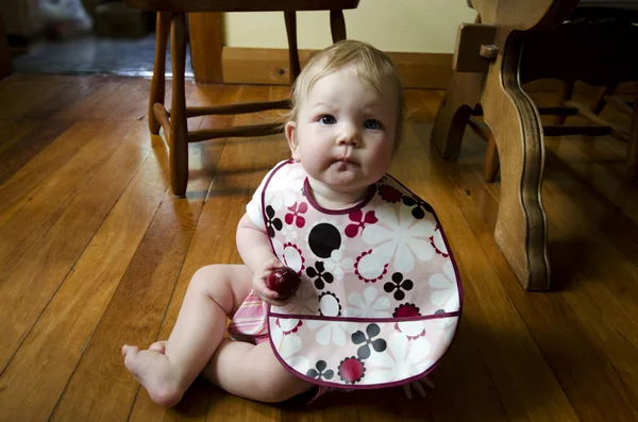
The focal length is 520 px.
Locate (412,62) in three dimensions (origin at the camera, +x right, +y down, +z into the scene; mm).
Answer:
(343, -548, 1917)

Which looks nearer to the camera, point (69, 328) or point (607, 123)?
point (69, 328)

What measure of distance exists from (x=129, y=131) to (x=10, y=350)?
886 millimetres

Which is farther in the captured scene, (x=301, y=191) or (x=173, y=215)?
(x=173, y=215)

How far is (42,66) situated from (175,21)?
1.35 m

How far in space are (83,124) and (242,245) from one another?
3.47 feet

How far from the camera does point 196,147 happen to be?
4.58 ft

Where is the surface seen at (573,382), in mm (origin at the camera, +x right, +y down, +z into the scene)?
(342, 230, 698)

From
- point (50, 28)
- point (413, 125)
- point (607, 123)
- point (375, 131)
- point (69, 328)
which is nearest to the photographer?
point (375, 131)

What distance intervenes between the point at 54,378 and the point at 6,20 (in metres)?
2.29

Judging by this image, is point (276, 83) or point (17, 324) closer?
point (17, 324)

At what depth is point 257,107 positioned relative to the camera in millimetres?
1381

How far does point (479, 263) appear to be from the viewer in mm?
946

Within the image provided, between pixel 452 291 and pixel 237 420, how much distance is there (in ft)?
0.98

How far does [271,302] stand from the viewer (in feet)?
1.98

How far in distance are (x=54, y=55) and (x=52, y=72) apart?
0.31 metres

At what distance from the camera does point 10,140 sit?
1.37 m

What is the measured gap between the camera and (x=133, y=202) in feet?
3.63

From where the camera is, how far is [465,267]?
3.06ft

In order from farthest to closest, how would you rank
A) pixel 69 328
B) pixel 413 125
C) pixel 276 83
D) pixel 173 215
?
pixel 276 83
pixel 413 125
pixel 173 215
pixel 69 328

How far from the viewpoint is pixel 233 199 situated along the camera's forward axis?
113 cm

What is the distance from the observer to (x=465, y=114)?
1.31m

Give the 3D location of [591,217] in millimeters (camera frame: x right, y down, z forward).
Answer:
(585, 14, 1117)
